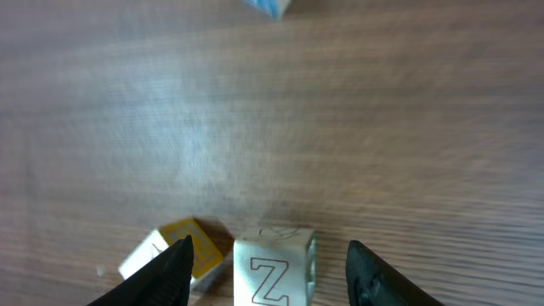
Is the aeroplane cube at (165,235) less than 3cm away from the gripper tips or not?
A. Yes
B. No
B. No

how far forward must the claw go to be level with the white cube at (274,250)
1.1cm.

